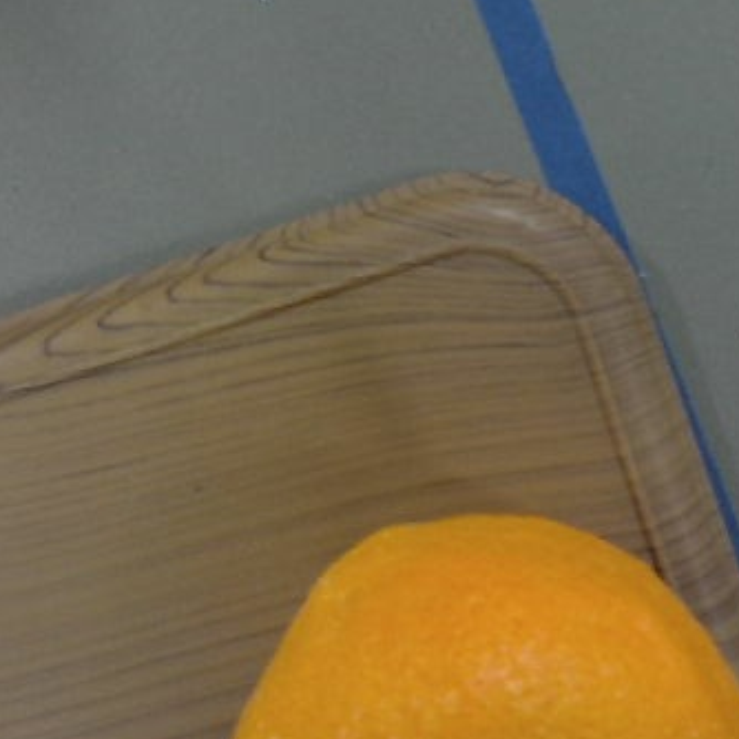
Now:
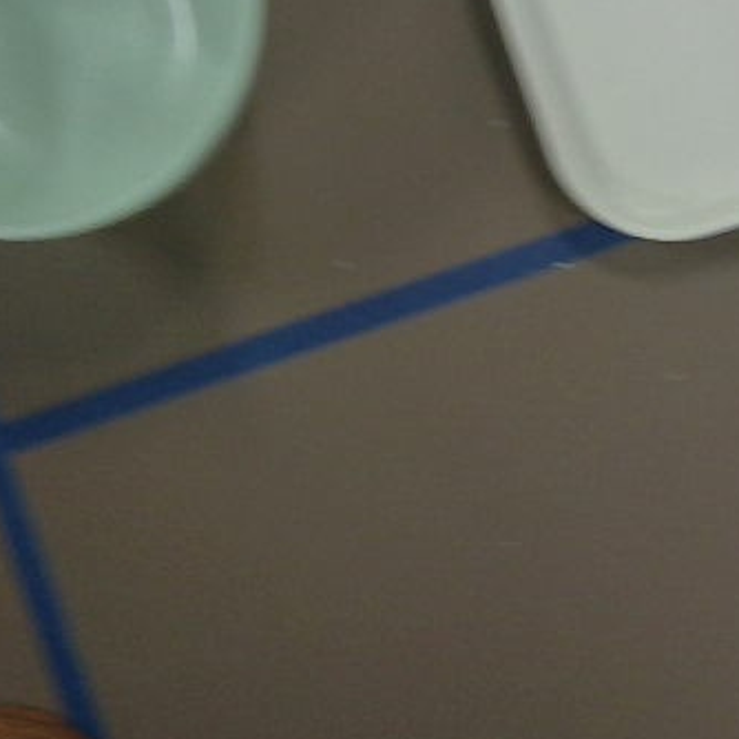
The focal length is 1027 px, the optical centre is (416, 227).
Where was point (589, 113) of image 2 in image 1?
out of view
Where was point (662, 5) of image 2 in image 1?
out of view
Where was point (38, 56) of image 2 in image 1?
out of view
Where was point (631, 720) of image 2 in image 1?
out of view
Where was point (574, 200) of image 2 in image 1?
out of view
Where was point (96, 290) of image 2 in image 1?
out of view
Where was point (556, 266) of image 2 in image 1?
out of view
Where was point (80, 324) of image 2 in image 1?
out of view
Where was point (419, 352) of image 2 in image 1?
out of view
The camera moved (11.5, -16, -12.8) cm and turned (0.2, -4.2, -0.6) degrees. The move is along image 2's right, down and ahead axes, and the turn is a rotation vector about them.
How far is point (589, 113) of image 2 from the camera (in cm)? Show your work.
Same point in image 1: out of view, so can't triangulate
Depth by eye ≈ 32.2 cm
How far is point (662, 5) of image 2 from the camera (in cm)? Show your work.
Same point in image 1: out of view, so can't triangulate
Depth by eye ≈ 32.3 cm
